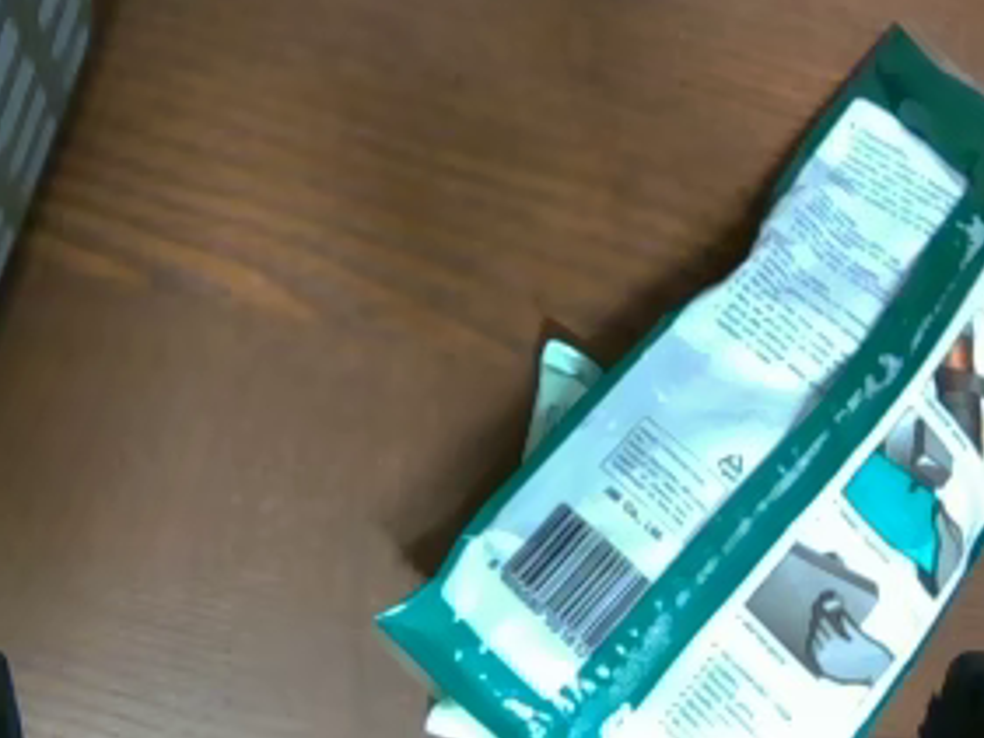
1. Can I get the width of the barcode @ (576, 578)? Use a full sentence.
To fit around the barcode @ (576, 578), the fingers should spread 35 millimetres.
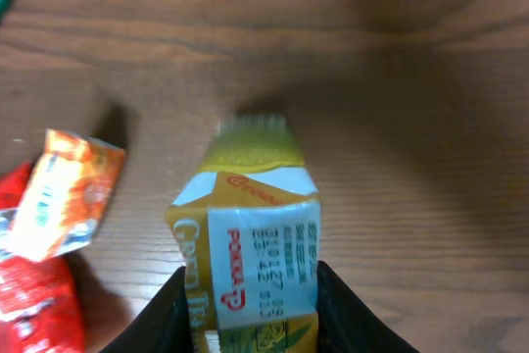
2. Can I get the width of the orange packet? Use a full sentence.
To fit around the orange packet, the fingers should spread 51 millimetres.
